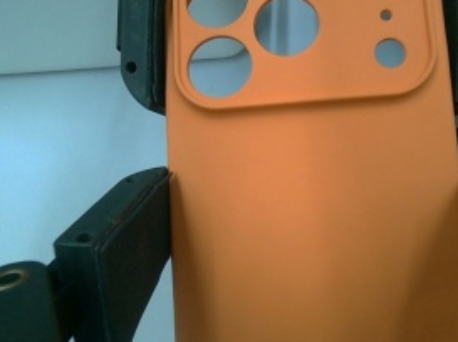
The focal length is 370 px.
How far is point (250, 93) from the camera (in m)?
0.087
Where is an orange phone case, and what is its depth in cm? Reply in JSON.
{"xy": [322, 267], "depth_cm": 8.2}
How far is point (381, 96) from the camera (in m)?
0.084
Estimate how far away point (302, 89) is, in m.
0.086
